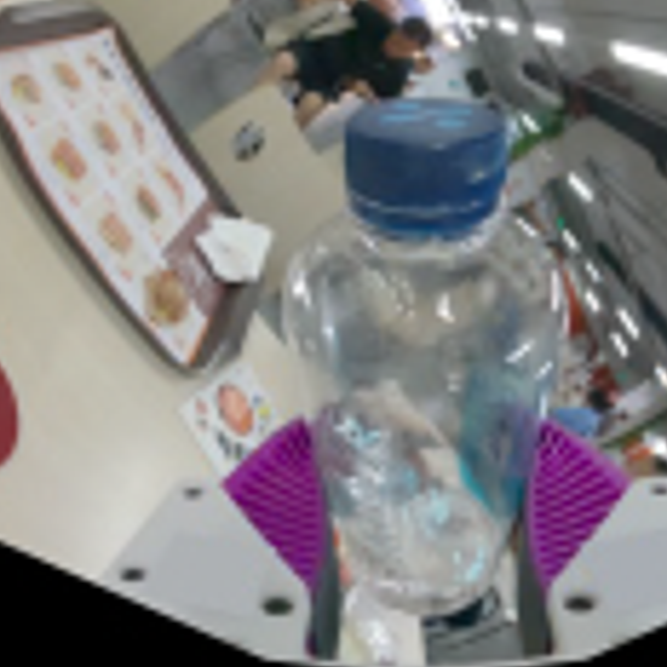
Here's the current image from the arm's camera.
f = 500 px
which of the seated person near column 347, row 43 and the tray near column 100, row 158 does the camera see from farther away The seated person is farther.
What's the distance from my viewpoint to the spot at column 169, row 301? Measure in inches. 19.6 inches or so.
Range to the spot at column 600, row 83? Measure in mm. Looks like 5011 millimeters.
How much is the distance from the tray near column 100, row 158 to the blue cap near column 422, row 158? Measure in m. I'd say 0.490 meters.
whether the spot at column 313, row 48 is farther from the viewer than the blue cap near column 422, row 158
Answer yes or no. yes
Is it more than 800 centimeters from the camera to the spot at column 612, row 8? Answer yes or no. no
